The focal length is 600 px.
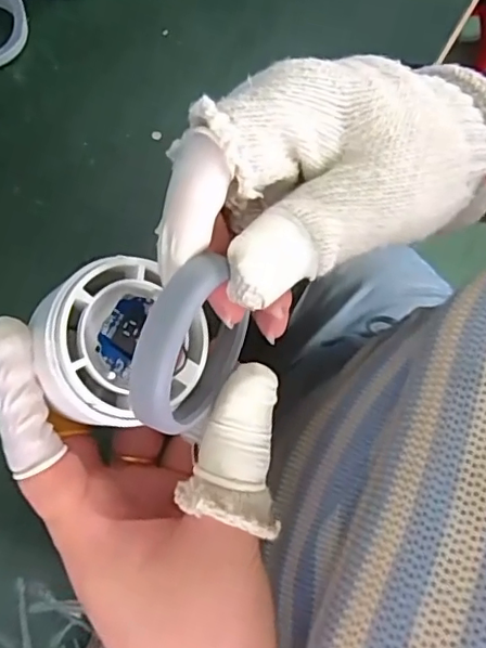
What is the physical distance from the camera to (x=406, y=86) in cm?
20.1

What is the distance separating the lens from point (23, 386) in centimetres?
21.0

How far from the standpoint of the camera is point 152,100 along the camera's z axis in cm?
36.7

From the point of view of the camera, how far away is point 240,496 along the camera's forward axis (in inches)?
8.05

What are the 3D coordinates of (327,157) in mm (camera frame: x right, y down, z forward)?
(28, -56, 198)

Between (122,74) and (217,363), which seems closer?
(217,363)

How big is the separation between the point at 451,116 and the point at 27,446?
7.28 inches

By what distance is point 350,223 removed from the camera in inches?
7.50

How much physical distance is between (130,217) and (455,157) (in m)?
0.204

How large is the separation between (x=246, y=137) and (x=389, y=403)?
0.174 m

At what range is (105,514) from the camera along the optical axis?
0.694 ft

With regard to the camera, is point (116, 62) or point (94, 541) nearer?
point (94, 541)

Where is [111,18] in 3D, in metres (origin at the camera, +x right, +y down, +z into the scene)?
(-0.089, -0.207, 0.379)

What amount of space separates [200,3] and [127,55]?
0.222ft

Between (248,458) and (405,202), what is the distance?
0.320ft

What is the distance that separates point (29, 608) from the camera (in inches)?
11.39

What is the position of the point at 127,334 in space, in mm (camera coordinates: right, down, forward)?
(-40, 3, 206)

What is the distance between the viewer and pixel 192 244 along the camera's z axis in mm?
182

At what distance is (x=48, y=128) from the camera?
35.1 centimetres
